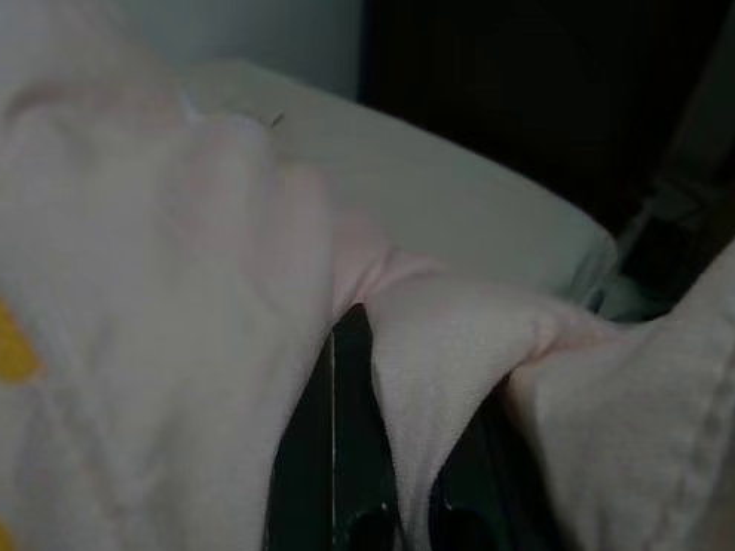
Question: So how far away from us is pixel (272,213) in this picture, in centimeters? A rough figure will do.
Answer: 11 cm

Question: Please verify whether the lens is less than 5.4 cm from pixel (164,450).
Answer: No

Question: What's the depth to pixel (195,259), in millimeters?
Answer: 94 mm

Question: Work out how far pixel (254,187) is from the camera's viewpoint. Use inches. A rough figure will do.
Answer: 4 in

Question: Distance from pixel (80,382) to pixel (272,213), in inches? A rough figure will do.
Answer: 2 in

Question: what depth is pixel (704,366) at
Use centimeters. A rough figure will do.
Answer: 6 cm

